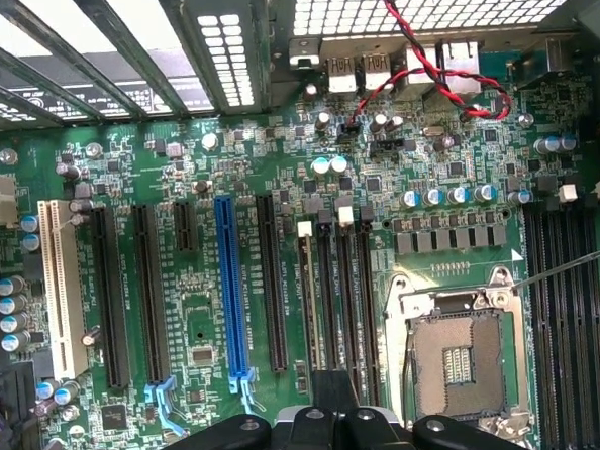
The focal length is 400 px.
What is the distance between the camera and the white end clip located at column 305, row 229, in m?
The camera is 0.19 meters from the white end clip located at column 305, row 229.
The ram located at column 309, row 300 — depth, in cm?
The depth is 21 centimeters.
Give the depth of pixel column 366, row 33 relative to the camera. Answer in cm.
About 18 centimeters.
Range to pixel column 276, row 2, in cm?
Around 14 centimeters.
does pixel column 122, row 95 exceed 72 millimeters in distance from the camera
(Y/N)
Y.
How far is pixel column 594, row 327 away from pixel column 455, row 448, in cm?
approx 19 centimeters
